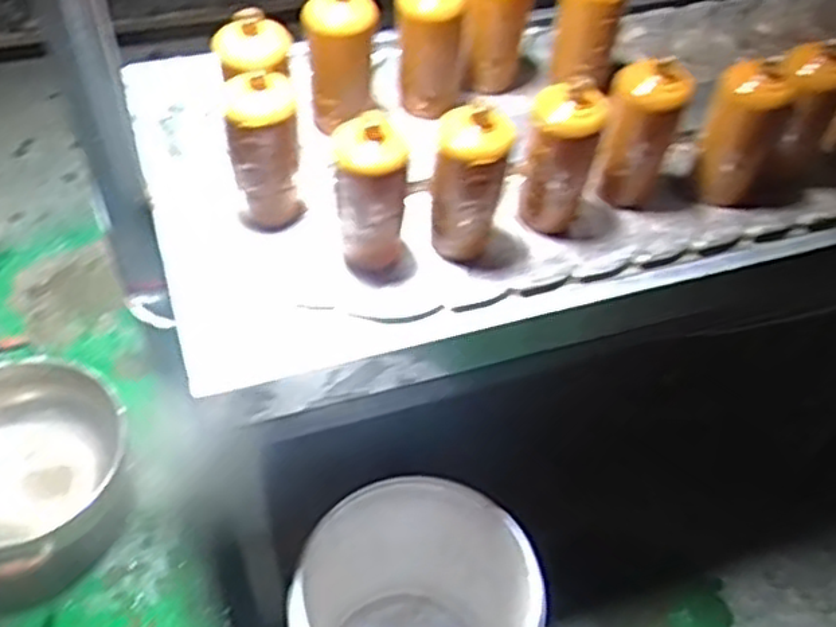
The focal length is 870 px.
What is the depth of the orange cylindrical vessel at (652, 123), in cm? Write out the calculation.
Opposite edges: (672, 56), (609, 205)
True span ≈ 20.1 cm
Span in the image = √((672 - 609)² + (205 - 56)²) = 162 px
Distance = focal length × true span / span in the image = 870 × 20.1 / 162 = 107.9 cm
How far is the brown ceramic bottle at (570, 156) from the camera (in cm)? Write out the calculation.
Opposite edges: (583, 76), (532, 230)
True span ≈ 19.0 cm
Span in the image = √((583 - 532)² + (230 - 76)²) = 162 px
Distance = focal length × true span / span in the image = 870 × 19.0 / 162 = 102.0 cm
